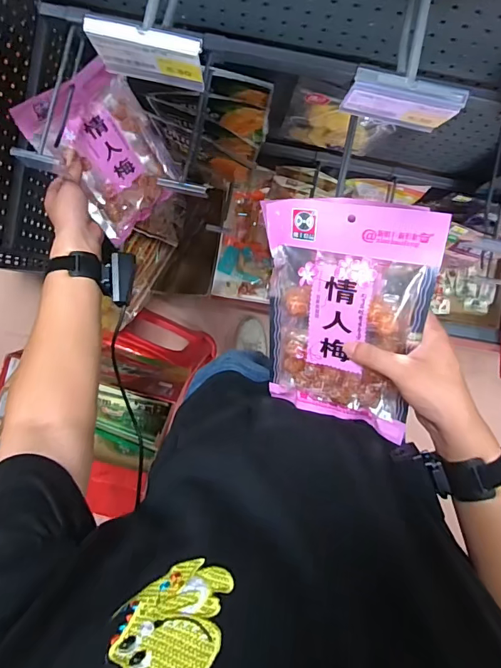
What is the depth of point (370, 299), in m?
0.44
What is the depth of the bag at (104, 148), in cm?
64.2
